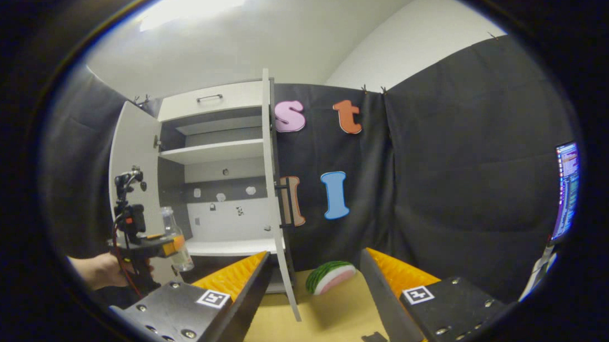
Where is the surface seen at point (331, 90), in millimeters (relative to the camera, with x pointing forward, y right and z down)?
(1147, 187, -659)

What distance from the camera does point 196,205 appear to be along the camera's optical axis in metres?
0.816

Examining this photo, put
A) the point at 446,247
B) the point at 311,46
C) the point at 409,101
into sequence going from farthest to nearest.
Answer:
1. the point at 311,46
2. the point at 409,101
3. the point at 446,247

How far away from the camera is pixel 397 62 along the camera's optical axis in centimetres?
108.3

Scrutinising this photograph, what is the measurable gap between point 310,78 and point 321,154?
7.037ft

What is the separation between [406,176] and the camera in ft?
3.343

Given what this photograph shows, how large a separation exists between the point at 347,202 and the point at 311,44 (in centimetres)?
212.2

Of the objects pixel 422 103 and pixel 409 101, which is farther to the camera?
pixel 409 101

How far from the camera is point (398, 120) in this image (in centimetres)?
108.5

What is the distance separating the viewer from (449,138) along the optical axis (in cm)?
70.4

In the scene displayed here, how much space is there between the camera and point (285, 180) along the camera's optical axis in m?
0.978

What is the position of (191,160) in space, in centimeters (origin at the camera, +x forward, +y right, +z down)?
(75.6, -56.1, -6.6)

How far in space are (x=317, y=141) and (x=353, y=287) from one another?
0.962 metres

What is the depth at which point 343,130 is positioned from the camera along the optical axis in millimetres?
1099

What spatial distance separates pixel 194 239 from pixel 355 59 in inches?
96.91

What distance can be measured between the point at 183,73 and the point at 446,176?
3047 mm

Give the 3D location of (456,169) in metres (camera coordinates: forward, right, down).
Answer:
(0.668, 0.779, -0.019)

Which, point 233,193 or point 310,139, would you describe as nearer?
point 233,193

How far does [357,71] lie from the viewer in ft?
5.456

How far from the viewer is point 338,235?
1011 mm

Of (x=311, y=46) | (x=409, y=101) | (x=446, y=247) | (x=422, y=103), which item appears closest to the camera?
(x=446, y=247)

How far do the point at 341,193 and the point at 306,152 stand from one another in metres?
0.350

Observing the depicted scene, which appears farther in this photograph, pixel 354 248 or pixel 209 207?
pixel 354 248
